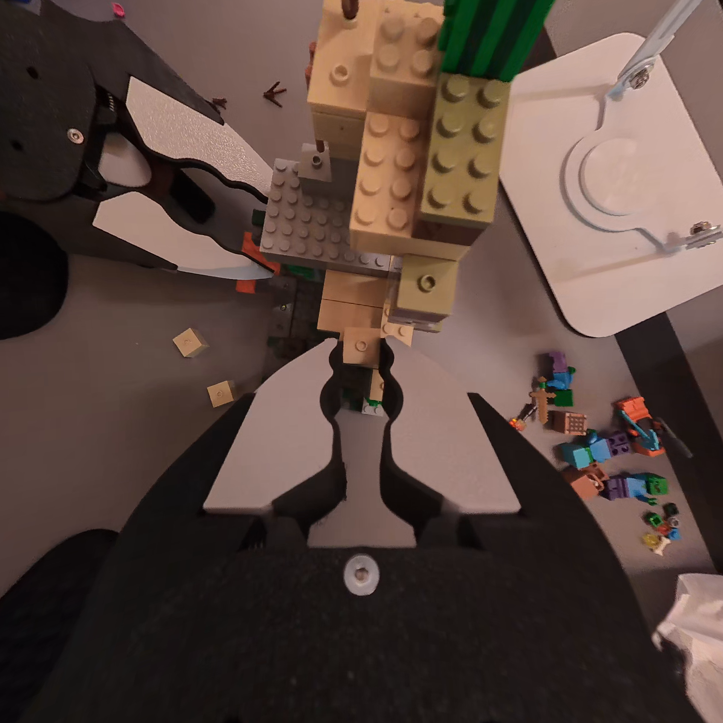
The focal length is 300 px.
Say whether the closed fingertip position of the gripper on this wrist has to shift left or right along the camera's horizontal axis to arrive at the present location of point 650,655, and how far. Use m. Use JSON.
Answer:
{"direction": "right", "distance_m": 0.042}

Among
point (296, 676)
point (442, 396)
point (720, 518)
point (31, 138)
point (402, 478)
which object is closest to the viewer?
point (296, 676)

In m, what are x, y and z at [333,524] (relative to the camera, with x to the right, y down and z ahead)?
(-0.022, 0.128, 0.238)

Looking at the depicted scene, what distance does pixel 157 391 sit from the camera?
0.241m

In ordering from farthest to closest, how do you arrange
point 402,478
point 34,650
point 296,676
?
point 34,650 > point 402,478 > point 296,676

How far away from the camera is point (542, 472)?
0.231ft

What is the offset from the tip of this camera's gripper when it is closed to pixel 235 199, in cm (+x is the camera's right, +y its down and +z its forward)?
(-10.3, -12.4, 10.4)

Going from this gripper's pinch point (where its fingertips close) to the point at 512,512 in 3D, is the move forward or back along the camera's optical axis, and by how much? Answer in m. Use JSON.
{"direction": "back", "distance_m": 0.081}

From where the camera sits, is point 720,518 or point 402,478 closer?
point 402,478

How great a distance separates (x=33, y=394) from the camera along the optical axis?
238mm

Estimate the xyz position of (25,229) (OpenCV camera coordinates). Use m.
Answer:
(-0.251, -0.099, 0.227)

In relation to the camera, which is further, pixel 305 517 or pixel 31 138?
pixel 31 138

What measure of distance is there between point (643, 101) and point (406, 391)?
34.9 cm

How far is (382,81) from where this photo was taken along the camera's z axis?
0.234ft

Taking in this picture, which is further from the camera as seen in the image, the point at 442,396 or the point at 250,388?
the point at 250,388

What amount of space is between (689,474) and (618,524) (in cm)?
7.1

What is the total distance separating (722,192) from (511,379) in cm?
23.4

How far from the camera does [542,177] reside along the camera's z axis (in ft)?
0.816

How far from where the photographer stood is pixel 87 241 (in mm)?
157

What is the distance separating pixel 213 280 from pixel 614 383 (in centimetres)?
33.6

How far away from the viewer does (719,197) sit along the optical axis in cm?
25.0

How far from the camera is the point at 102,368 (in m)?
0.240

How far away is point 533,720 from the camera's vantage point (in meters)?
0.036

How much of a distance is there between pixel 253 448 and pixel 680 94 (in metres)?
0.428

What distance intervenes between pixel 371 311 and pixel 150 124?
14.3cm

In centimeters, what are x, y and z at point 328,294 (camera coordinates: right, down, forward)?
(-1.7, -3.5, 15.9)

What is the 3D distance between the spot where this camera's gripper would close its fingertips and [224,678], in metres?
0.117
